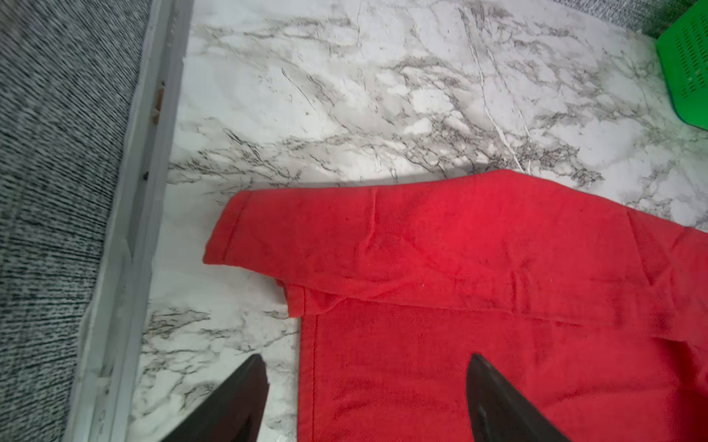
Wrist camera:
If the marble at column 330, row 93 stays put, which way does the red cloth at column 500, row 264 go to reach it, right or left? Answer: Left.
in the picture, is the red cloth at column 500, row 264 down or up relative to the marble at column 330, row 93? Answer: Down.
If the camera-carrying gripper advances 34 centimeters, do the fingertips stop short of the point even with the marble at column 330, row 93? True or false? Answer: False.
